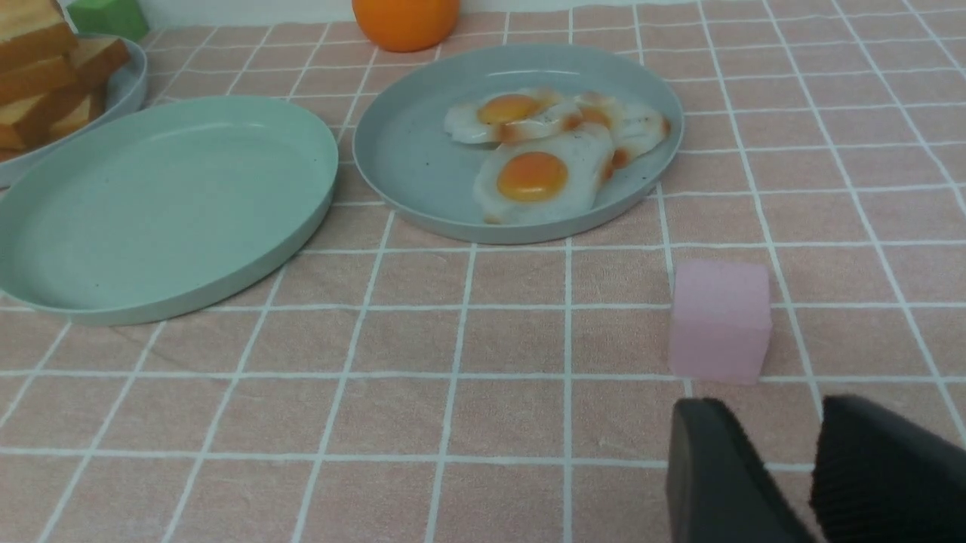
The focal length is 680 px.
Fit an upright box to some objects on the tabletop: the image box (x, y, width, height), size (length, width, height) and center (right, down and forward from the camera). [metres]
- pink block: [669, 260, 103, 125]; [0.035, 0.034, 0.035]; [0.092, 0.022, 0.270] m

